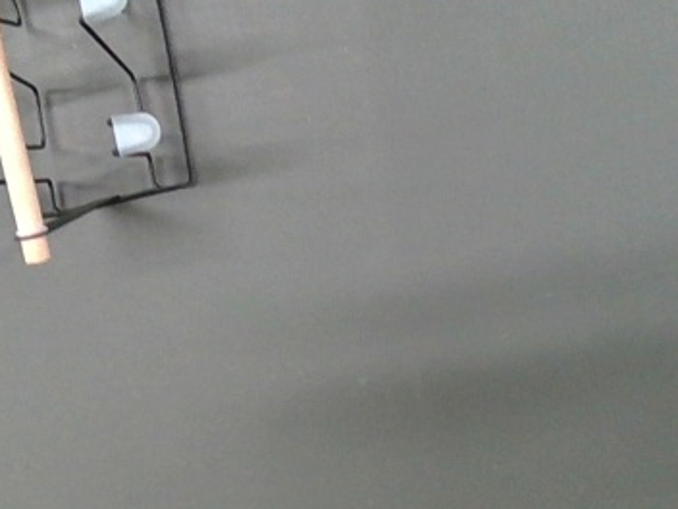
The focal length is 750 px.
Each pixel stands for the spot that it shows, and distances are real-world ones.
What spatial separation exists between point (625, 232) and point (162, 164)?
34.9cm

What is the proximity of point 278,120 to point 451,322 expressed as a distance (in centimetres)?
20.2

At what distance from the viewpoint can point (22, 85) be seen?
1.727 feet

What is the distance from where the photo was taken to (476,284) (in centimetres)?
58.1

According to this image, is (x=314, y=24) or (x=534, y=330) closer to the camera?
(x=314, y=24)

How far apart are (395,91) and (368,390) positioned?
0.743ft

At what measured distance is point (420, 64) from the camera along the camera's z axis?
1.809 ft

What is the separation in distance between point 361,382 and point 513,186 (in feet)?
0.613

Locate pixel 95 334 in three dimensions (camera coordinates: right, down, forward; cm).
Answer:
(-18.9, 6.2, 55.9)

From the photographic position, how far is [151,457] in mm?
578

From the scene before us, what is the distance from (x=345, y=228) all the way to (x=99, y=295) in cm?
19.4

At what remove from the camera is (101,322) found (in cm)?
55.8

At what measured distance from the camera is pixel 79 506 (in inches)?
22.81

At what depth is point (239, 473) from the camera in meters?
0.587

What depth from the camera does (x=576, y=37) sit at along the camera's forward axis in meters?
0.559

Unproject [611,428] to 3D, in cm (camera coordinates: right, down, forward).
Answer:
(21.4, 13.8, 60.9)

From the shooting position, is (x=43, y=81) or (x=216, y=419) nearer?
(x=43, y=81)

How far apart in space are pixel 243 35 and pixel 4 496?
40.9cm

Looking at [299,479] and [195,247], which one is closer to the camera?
[195,247]

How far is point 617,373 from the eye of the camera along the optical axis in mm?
603

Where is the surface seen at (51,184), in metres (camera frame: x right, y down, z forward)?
(-0.214, -0.053, 0.538)
